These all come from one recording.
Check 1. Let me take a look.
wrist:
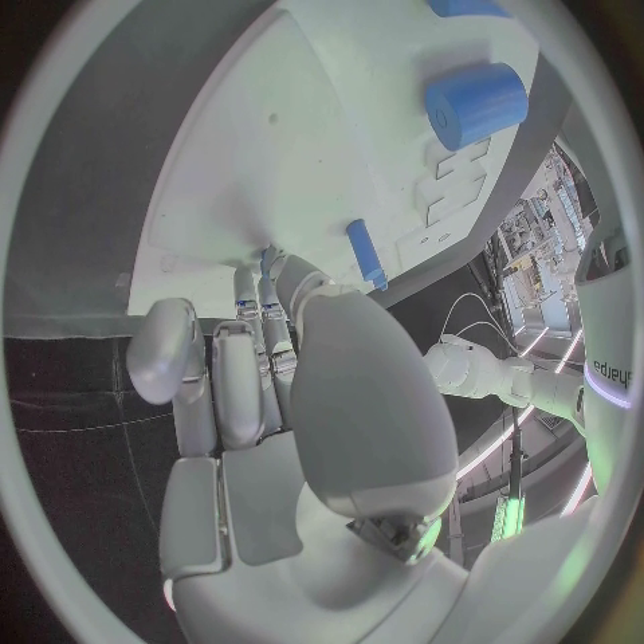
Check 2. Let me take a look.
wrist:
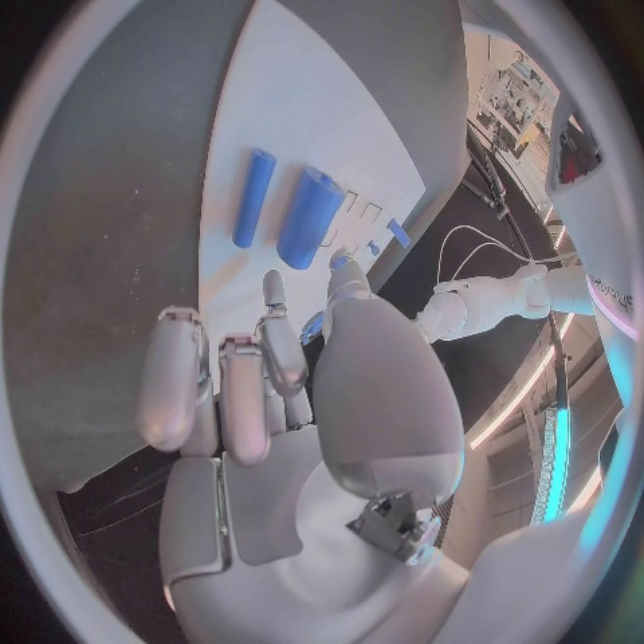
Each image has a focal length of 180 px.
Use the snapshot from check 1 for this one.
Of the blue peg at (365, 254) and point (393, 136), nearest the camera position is point (393, 136).
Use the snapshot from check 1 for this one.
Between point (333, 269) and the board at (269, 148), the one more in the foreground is the board at (269, 148).
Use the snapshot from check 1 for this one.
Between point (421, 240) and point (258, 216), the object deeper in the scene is point (421, 240).
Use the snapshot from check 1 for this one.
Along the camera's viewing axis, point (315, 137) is 3.1 inches out.
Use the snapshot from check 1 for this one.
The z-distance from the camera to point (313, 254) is 7.1 inches.
